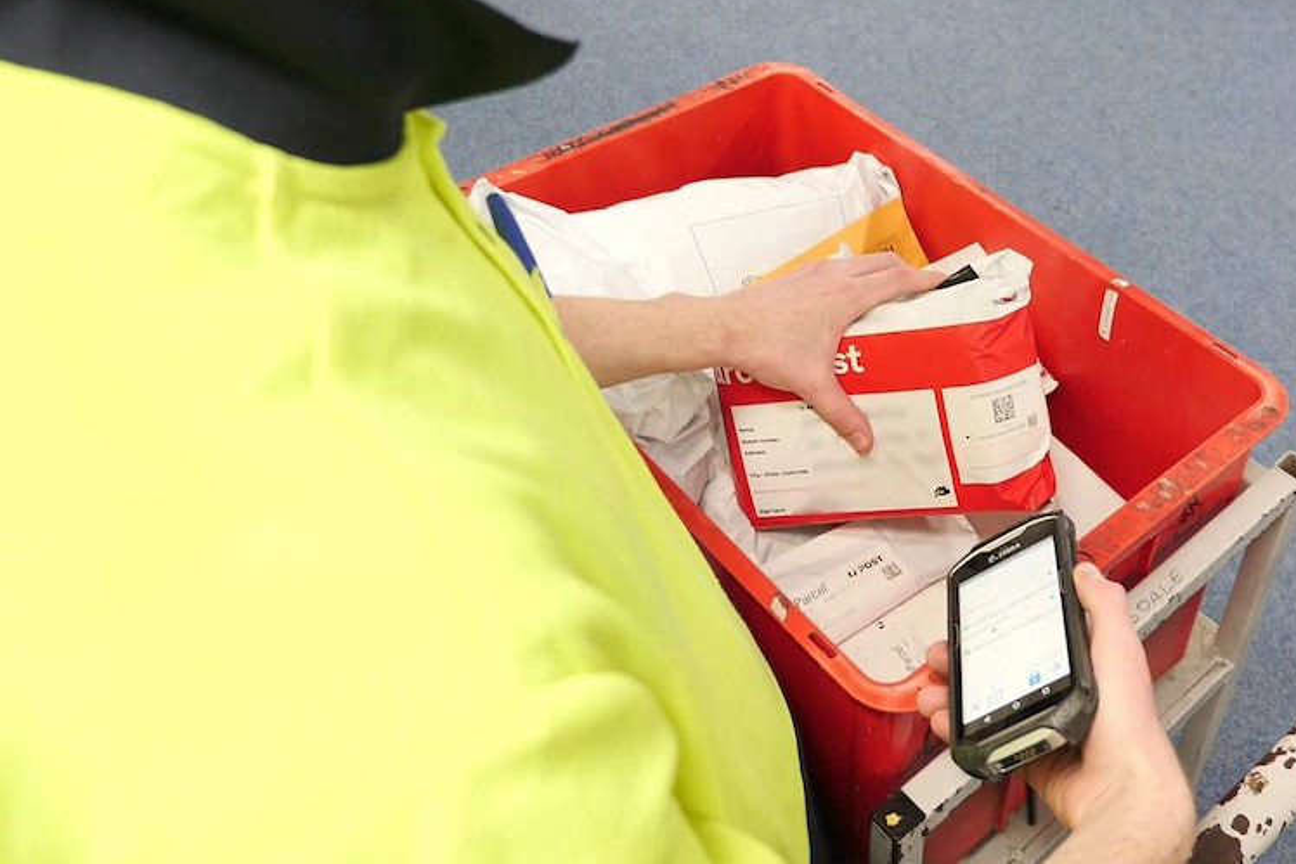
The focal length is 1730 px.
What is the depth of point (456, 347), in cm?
67.1
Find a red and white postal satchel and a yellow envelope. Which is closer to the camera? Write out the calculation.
Red and white postal satchel: at (913, 409), depth ≈ 109.9 cm
Yellow envelope: at (865, 241), depth ≈ 124.8 cm
Depths: 109.9 < 124.8
Closer to the camera: red and white postal satchel
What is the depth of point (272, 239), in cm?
63.9
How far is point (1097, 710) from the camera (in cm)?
84.8
